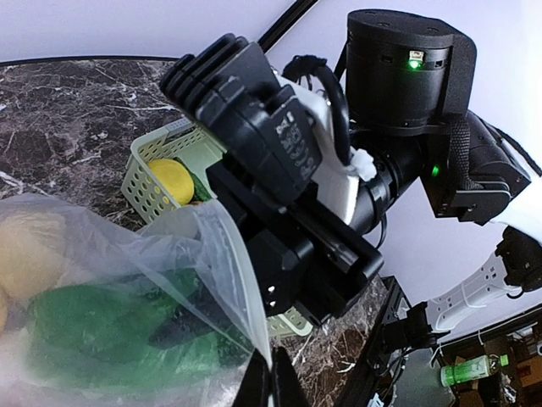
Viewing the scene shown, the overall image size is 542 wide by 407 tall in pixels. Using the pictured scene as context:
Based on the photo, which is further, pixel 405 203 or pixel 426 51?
pixel 405 203

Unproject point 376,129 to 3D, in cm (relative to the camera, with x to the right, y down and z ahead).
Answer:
(6.2, -4.1, 14.8)

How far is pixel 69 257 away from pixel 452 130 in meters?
0.340

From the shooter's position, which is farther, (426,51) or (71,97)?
(71,97)

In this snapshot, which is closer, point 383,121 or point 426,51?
point 426,51

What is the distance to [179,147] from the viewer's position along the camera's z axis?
405mm

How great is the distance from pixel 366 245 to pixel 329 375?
1.305 feet

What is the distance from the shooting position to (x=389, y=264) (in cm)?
73.6

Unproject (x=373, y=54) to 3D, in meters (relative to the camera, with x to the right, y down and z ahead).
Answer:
(0.052, -0.072, 0.120)

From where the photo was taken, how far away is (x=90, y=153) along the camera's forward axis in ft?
1.084

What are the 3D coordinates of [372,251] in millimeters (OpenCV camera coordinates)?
(46, 20, 116)

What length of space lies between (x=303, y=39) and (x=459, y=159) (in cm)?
68.0

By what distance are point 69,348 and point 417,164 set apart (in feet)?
1.044

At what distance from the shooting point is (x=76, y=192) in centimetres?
29.6

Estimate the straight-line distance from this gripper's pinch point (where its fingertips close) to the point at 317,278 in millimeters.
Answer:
50

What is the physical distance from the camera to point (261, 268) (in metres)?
0.122

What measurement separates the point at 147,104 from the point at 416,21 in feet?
1.407

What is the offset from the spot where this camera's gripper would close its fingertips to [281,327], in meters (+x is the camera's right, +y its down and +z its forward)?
(0.018, 0.088, 0.224)

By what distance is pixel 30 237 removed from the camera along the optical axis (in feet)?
0.735

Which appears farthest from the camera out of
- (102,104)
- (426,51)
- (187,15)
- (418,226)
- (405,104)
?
(418,226)

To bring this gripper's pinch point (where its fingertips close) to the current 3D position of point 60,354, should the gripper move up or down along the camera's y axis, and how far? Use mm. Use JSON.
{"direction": "down", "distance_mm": 79}

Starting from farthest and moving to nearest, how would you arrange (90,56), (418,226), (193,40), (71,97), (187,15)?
(418,226), (193,40), (187,15), (90,56), (71,97)

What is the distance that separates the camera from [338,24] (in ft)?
2.042

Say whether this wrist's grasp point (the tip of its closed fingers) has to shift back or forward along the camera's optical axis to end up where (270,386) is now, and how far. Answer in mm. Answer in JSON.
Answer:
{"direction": "back", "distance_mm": 22}

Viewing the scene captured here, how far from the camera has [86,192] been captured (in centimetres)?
30.6

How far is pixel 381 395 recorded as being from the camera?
462 mm

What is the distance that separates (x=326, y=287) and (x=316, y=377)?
0.350 metres
